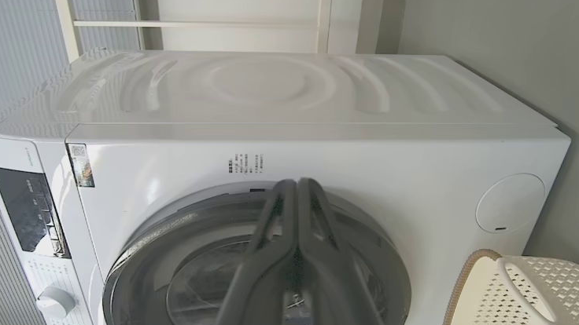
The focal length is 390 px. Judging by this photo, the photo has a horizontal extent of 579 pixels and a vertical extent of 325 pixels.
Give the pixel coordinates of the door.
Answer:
(210, 278)

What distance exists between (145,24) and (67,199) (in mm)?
807

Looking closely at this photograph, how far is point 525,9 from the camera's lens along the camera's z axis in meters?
0.612

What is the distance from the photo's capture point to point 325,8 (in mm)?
1135

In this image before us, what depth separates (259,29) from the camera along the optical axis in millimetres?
1203

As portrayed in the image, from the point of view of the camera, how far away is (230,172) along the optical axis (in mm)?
453

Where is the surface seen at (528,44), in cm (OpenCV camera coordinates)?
(38.5, -19.1, 60.6)

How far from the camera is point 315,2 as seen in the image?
1179mm

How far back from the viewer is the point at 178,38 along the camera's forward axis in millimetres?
1191

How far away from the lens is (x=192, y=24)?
1148 mm

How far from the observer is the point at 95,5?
110.9 centimetres

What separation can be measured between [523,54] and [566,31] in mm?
85

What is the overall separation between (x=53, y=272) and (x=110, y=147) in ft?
0.748

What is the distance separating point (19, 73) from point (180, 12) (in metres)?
0.603

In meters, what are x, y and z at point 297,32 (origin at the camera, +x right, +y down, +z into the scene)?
(0.024, -0.421, 1.210)
